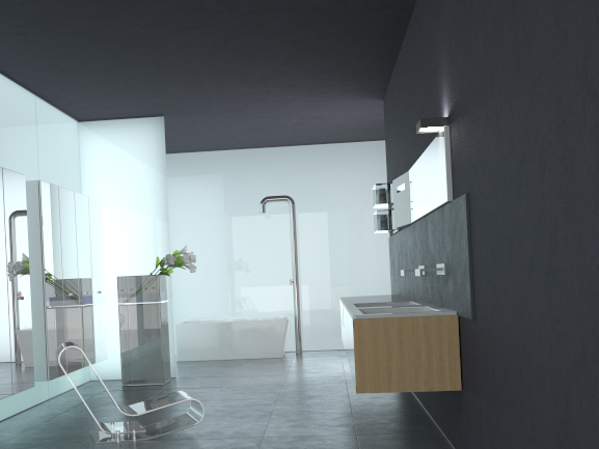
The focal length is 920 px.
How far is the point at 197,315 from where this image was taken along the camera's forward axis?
1687 cm

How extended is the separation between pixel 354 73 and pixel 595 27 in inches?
321

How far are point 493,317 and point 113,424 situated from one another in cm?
437

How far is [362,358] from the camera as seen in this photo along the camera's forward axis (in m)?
6.56

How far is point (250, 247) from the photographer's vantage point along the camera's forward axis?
55.5 feet

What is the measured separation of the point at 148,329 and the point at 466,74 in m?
7.48

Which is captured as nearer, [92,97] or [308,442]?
[308,442]

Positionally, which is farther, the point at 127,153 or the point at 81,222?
the point at 127,153

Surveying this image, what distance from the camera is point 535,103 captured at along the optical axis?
13.3ft

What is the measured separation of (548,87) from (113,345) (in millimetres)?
10201

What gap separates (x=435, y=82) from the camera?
7360 millimetres

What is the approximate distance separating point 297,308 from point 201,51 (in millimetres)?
7245

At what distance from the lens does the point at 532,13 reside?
4.06m

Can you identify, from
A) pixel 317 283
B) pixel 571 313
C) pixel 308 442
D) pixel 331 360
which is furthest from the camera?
pixel 317 283

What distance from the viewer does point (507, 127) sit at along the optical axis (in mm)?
4672

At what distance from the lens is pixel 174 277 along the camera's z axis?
16.9 meters

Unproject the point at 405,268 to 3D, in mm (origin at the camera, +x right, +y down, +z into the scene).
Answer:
(1189, 497, 10530)

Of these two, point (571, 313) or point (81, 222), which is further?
point (81, 222)

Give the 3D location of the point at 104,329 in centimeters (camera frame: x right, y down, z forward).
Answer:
(-268, 144, 1245)

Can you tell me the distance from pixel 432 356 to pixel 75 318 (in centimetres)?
578

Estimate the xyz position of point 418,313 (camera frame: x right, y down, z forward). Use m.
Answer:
(0.84, 0.63, 6.56)

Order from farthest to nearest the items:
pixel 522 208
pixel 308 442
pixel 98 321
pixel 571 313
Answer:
pixel 98 321 → pixel 308 442 → pixel 522 208 → pixel 571 313

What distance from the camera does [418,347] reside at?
655cm
